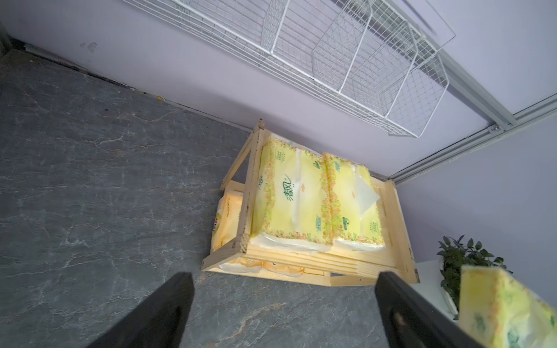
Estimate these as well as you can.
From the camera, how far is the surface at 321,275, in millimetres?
approximately 466 mm
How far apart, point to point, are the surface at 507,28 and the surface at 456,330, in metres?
approximately 0.596 m
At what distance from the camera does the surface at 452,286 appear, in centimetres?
approximately 48.0 cm
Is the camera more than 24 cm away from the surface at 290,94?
yes
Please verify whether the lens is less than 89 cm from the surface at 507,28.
yes
